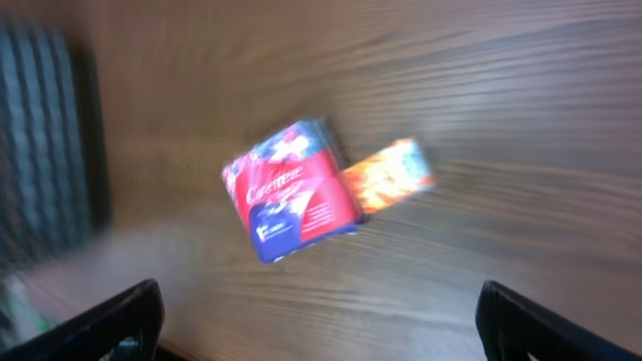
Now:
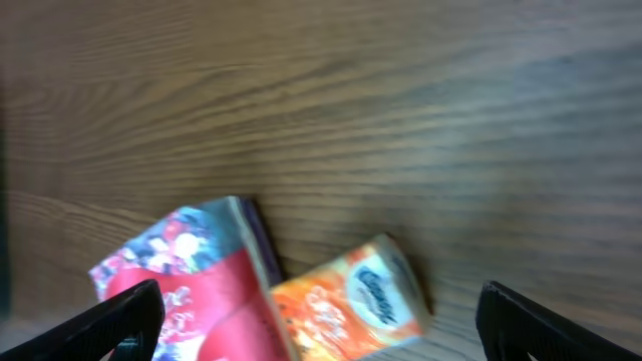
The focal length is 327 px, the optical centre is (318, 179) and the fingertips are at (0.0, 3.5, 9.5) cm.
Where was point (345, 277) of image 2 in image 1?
[388, 156]
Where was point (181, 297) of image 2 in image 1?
[294, 174]
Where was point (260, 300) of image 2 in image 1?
[338, 175]
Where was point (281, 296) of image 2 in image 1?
[349, 173]
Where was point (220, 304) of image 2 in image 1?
[319, 175]
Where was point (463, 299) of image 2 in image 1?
[456, 168]
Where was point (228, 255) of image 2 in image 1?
[320, 150]
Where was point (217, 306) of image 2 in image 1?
[317, 176]
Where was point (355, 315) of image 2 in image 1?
[395, 176]
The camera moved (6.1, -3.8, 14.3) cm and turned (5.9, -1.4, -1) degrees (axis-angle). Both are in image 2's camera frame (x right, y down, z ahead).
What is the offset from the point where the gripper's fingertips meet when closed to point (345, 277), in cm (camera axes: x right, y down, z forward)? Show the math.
Match in image 1: (388, 156)
Lens distortion: small
Without the rotation = (388, 156) rotated by (-5.9, 1.4, 1) degrees = (396, 191)
Parallax in y = 191 − 277 = -86 px
Pixels from centre = 191 − 179 = 12 px
Depth = (focal length × move down − pixels from centre × move ahead) / parallax = (327 × (-3.8) − 12 × 14.3) / (-86) = (-1242.6 − 171.6) / (-86) = -1414.2 / (-86) = 16.4 cm
Right of the camera = (x − centre x) × depth / focal length = (345 − 318) × 16.4 / 327 = 1.4 cm
Down from the camera = (y − centre y) × depth / focal length = (277 − 179) × 16.4 / 327 = 4.9 cm
From the fingertips = (right, down, depth) − fingertips = (1.4, 4.9, 16.4) − (0.0, 3.5, 9.5) = (1.4, 1.4, 6.9) cm
Between the fingers? no
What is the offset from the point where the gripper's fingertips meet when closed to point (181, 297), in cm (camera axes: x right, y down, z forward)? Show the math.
Match in image 1: (294, 174)
Lens distortion: small
Without the rotation = (294, 174) rotated by (-5.9, 1.4, 1) degrees = (302, 207)
Parallax in x = 302 − 181 = 121 px
Pixels from centre = 302 − 318 = -16 px
Depth = (focal length × move right − pixels from centre × move ahead) / parallax = (327 × 6.1 − (-16) × 14.3) / 121 = (1994.7 − (-228.8)) / 121 = 2223.5 / 121 = 18.4 cm
Right of the camera ≈ -7.8 cm
Down from the camera ≈ 6.7 cm
From the fingertips = (right, down, depth) − fingertips = (-7.8, 6.7, 18.4) − (0.0, 3.5, 9.5) = (-7.8, 3.2, 8.9) cm
Between the fingers? no
